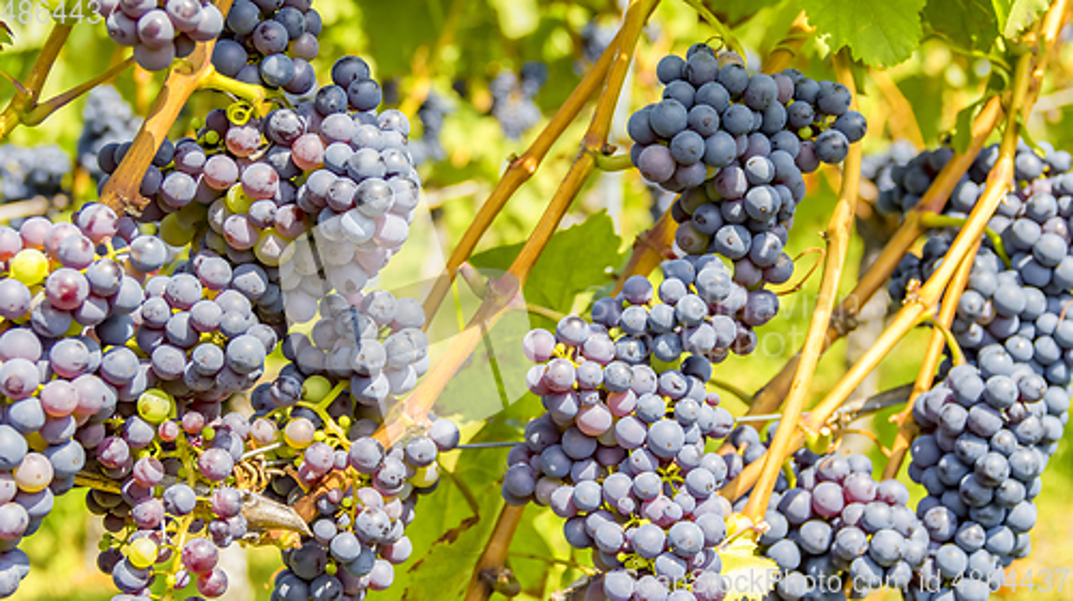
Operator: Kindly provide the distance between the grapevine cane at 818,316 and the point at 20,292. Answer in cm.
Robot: 30.7
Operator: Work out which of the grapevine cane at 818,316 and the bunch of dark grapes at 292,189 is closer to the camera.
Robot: bunch of dark grapes
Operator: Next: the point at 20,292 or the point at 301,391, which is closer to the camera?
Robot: point at 20,292
